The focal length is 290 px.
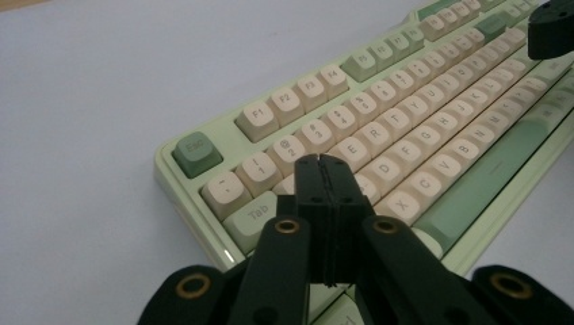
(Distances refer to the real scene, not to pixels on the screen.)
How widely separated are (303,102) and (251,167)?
0.056 metres

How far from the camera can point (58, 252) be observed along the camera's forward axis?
5.79 inches

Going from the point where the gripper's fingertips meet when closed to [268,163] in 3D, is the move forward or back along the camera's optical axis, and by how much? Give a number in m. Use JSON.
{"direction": "forward", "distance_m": 0.030}

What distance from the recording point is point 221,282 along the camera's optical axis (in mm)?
58

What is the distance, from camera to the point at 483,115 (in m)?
0.185

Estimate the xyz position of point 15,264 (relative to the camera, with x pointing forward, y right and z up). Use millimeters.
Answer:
(143, -133, -50)

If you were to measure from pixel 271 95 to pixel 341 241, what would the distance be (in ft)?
0.365

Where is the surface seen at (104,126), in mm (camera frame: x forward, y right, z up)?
(198, -123, 25)

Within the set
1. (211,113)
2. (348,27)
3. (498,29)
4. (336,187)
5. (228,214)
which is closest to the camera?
(336,187)

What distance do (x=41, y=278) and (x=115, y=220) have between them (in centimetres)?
3.9

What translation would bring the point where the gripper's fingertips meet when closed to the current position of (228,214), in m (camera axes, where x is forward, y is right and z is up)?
(0.020, -0.036, -0.016)

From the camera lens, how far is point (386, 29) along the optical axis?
291 mm

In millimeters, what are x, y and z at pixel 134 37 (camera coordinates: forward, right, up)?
(260, -136, 112)

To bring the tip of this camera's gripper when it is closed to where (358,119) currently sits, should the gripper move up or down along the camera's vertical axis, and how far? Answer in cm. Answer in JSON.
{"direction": "up", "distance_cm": 3.2}

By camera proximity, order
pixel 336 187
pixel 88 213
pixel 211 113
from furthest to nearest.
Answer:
pixel 211 113, pixel 88 213, pixel 336 187

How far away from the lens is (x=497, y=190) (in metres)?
0.152

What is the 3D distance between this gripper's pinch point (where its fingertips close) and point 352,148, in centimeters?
5.3

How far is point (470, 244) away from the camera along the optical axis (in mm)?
137

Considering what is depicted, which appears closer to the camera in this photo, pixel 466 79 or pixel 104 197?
pixel 104 197

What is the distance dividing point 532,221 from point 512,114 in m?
0.066

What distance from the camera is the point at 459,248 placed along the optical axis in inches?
5.31

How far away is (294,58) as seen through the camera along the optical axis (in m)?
0.254

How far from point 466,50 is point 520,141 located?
0.085m

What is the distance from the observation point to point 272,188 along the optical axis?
0.144 metres

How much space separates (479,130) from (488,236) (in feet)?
0.215

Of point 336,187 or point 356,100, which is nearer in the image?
point 336,187

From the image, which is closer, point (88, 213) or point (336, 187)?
point (336, 187)
